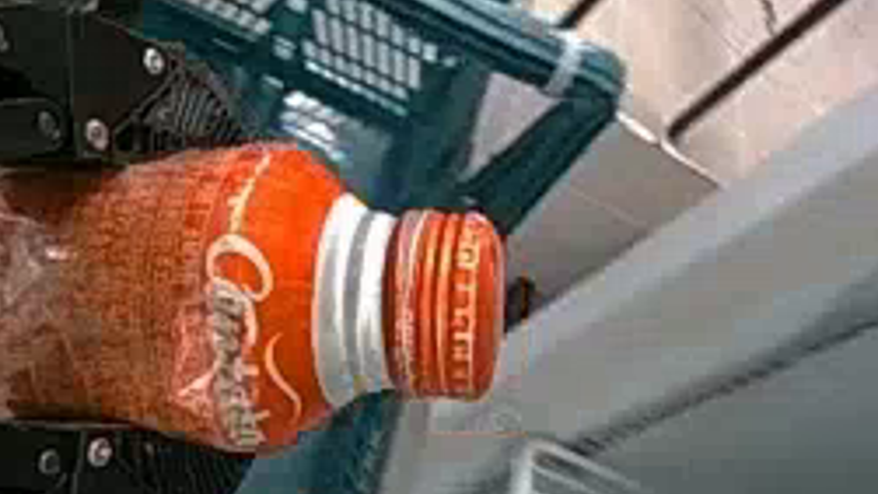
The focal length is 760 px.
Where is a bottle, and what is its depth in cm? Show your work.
Position in the image: (183, 296)
Endpoints: (180, 155), (180, 436)
Size in pixels = 436 − 155 = 281 px
True size ≈ 5.4 cm
Distance from the camera = focal length × true size ÷ size in pixels = 760 × 5.4 ÷ 281 = 14.6 cm
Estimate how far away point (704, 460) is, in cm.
53.4
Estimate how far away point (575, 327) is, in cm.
44.7
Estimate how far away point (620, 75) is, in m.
0.194
